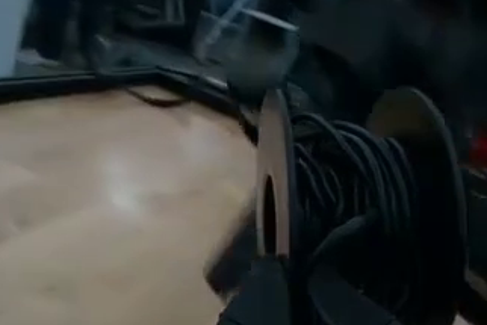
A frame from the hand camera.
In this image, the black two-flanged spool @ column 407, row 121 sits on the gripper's right.
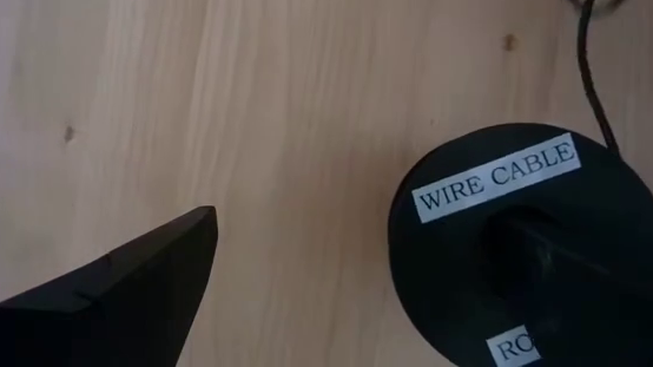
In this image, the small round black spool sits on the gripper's right.
